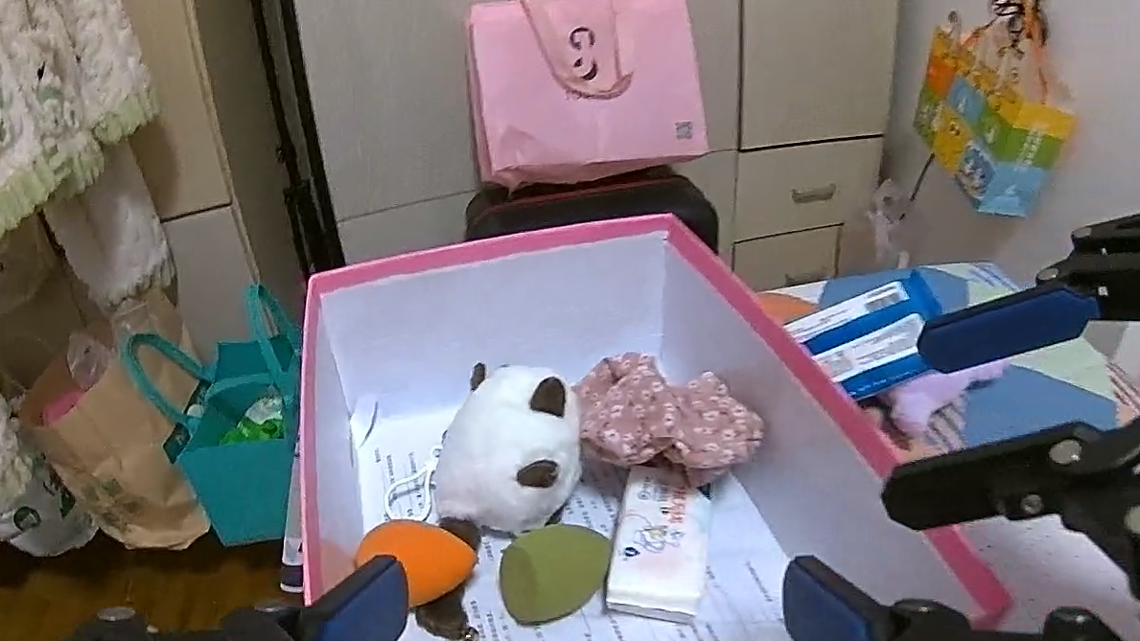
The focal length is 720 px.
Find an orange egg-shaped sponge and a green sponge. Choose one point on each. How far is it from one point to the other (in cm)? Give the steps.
Orange egg-shaped sponge: at (433, 559), depth ≈ 30.4 cm
Green sponge: at (556, 567), depth ≈ 30.8 cm
Difference across the image ≈ 5.4 cm
Depth difference = 30.8 - 30.4 = 0.4 cm
Distance = √(difference across the image² + depth difference²) = √(5.4² + 0.4²) = 5.4 cm
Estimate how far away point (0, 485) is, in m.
0.653
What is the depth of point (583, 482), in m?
0.384
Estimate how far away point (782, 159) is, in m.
1.248
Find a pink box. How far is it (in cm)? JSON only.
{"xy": [396, 333], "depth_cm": 39.0}
